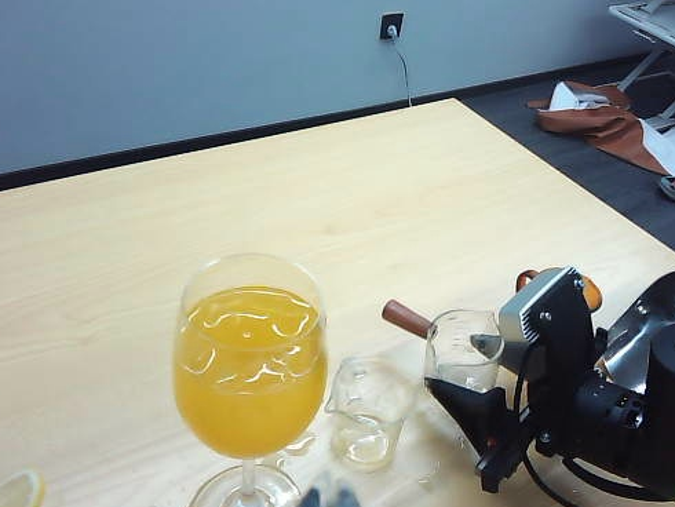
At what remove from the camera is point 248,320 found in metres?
0.30

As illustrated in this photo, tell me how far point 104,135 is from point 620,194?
5.995 feet

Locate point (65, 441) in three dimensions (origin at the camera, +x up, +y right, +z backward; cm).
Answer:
(-13.2, -18.9, -45.3)

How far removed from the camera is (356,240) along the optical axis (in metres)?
0.66

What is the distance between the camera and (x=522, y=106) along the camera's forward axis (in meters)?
2.83

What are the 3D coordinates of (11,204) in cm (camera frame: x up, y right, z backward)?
(4.8, -31.9, -64.7)

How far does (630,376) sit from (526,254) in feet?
0.59

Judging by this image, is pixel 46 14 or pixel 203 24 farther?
pixel 203 24

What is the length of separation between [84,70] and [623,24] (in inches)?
99.68

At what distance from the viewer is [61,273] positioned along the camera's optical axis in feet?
1.90

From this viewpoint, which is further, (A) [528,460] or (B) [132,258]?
(B) [132,258]

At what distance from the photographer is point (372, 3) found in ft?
7.31

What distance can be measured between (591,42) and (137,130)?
221.7 centimetres

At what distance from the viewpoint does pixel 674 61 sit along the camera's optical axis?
3206 millimetres

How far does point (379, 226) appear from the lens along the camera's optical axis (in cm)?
67.8

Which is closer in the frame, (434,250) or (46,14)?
(434,250)

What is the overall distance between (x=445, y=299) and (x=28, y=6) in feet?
5.01

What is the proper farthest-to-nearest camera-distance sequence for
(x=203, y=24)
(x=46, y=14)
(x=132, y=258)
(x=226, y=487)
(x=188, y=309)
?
(x=203, y=24), (x=46, y=14), (x=132, y=258), (x=226, y=487), (x=188, y=309)

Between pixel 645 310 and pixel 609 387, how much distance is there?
20.0cm

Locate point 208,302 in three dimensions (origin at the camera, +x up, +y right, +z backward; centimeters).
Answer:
(-2.3, -6.1, -30.2)

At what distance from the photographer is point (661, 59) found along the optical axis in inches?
127.02

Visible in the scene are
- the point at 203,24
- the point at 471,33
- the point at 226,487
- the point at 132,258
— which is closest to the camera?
the point at 226,487

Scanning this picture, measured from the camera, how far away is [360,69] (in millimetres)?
2384
